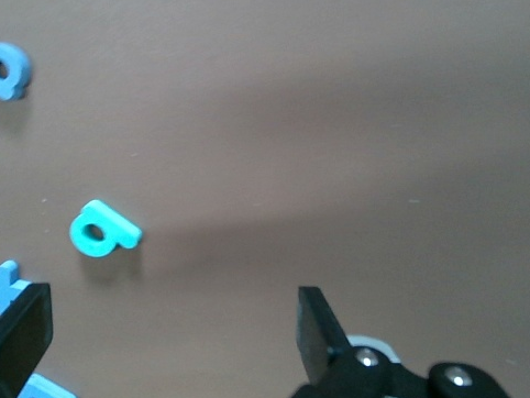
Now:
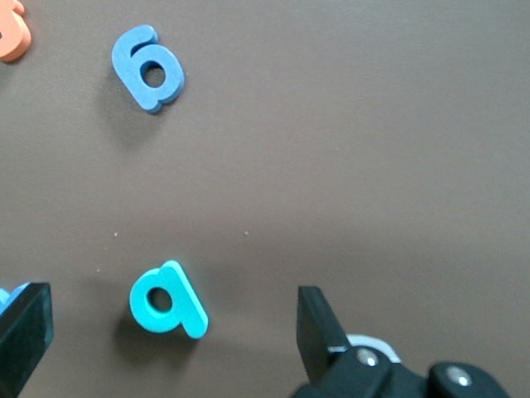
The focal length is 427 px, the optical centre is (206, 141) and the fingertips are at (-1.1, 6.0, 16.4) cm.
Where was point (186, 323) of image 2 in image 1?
[121, 241]
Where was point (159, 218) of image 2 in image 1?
[68, 173]
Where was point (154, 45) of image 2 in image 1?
out of view
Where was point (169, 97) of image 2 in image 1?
[21, 80]
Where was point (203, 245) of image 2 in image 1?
[110, 178]
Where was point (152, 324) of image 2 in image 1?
[97, 252]
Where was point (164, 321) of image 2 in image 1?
[105, 246]
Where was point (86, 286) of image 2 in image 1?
[45, 245]
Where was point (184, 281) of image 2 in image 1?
[105, 211]
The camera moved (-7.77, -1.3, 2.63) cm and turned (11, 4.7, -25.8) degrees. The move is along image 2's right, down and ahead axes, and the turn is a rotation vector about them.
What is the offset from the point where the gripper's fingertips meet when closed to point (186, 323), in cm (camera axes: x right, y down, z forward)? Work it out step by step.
In image 1: (121, 241)
Lens distortion: small
With the camera's turn undone = (121, 241) rotated by (-11, -4.7, 25.8) degrees = (22, 273)
Shift in x = 22 - 186 = -164 px
Pixels from centre = 22 - 206 = -184 px
Depth = (focal length · move right - pixels from centre · move ahead) / shift = (427 · (-7.77) - (-184) · 2.63) / (-164) = (-3317.79 - (-483.92)) / (-164) = -2833.87 / (-164) = 17.3 cm
Right of the camera = (x - centre x) · depth / focal length = (186 - 206) · 17.3 / 427 = -0.8 cm
Down from the camera = (y - centre y) · depth / focal length = (323 - 141) · 17.3 / 427 = 7.4 cm
From the fingertips = (right, down, depth) - fingertips = (-0.8, 7.4, 17.3) - (-1.1, 6.0, 16.4) = (0.3, 1.4, 0.9) cm
Would the fingertips close on that exact spot? maybe
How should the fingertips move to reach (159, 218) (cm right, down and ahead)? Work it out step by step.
In image 1: (68, 173)
Lens distortion: small
With the camera's turn undone = (68, 173) rotated by (-11, -4.7, 25.8) degrees = (7, 181)
Shift in x = 7 - 159 = -152 px
Pixels from centre = 7 - 206 = -199 px
Depth = (focal length · move right - pixels from centre · move ahead) / shift = (427 · (-7.77) - (-199) · 2.63) / (-152) = (-3317.79 - (-523.37)) / (-152) = -2794.42 / (-152) = 18.4 cm
Right of the camera = (x - centre x) · depth / focal length = (159 - 206) · 18.4 / 427 = -2.0 cm
Down from the camera = (y - centre y) · depth / focal length = (218 - 141) · 18.4 / 427 = 3.3 cm
From the fingertips = (right, down, depth) - fingertips = (-2.0, 3.3, 18.4) - (-1.1, 6.0, 16.4) = (-0.9, -2.7, 2.0) cm
Would the fingertips close on that exact spot? no
